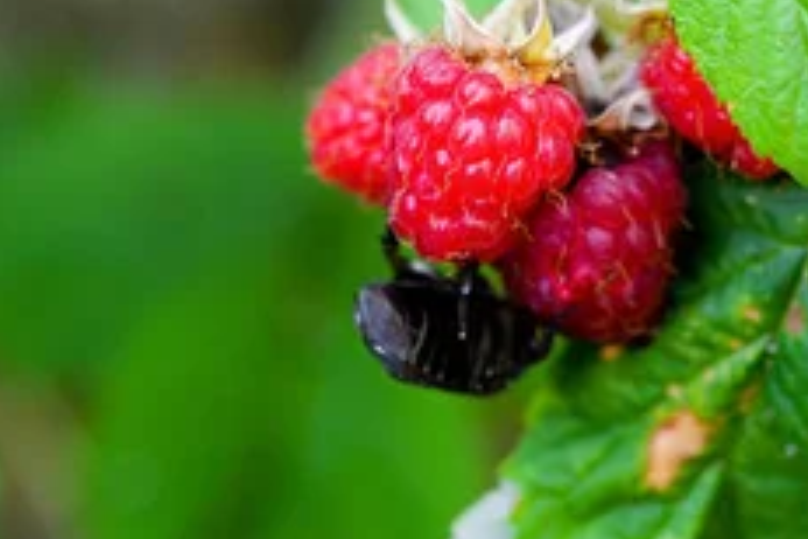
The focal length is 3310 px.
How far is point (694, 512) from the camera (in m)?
0.265
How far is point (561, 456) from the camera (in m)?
0.269
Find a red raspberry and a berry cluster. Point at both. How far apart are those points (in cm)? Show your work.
Red raspberry: pixel (473, 152), depth ≈ 24.1 cm
Berry cluster: pixel (533, 159), depth ≈ 24.2 cm
Difference across the image ≈ 0.4 cm
Depth difference = 24.2 - 24.1 = 0.1 cm
Distance = √(difference across the image² + depth difference²) = √(0.4² + 0.1²) = 0.4 cm
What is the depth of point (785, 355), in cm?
26.1
